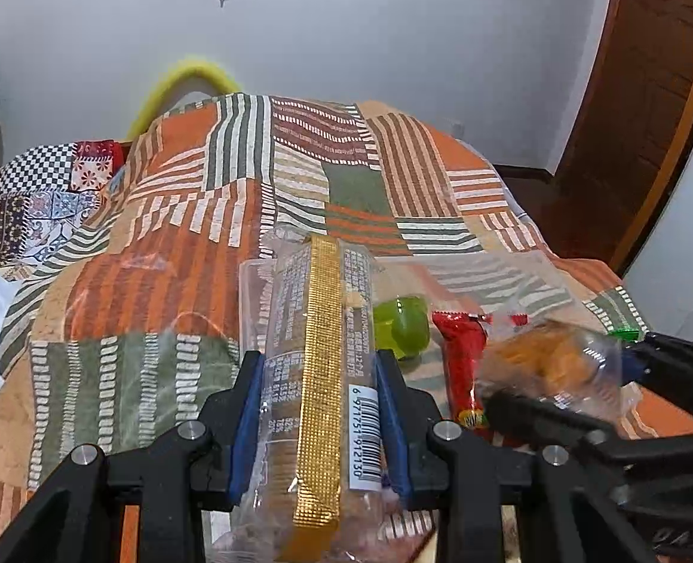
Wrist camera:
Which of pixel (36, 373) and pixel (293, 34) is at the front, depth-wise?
pixel (36, 373)
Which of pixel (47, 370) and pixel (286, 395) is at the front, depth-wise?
pixel (286, 395)
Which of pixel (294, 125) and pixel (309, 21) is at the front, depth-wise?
pixel (294, 125)
